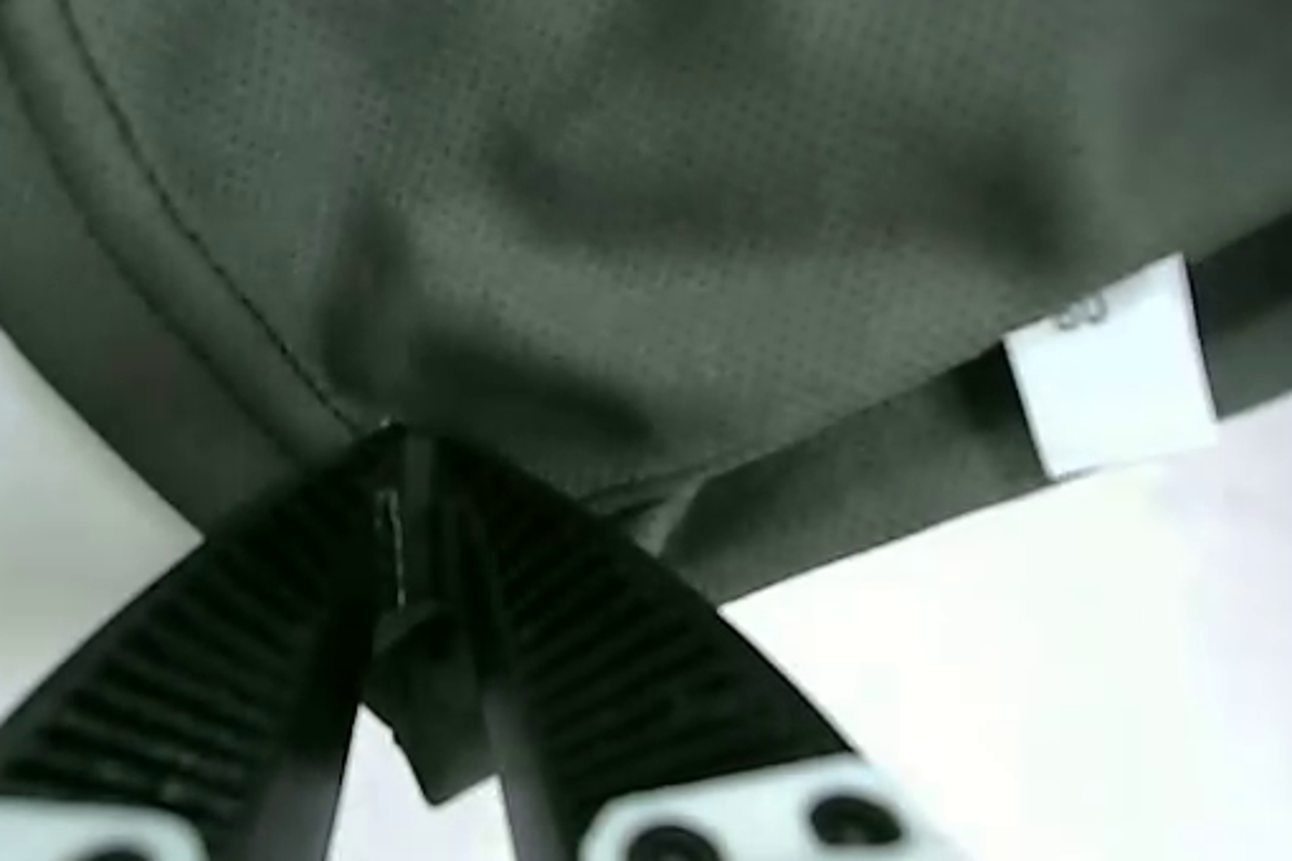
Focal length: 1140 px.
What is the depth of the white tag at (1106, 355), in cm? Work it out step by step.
Physical size ≈ 1.7 cm
Opposite edges: (1093, 296), (1132, 461)
Size in the image = √((1132 - 1093)² + (461 - 296)²) = 170 px
Distance = focal length × physical size / size in the image = 1140 × 1.7 / 170 = 11.4 cm
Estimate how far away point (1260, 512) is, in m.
0.121
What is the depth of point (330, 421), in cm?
11.7
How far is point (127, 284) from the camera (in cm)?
11.1
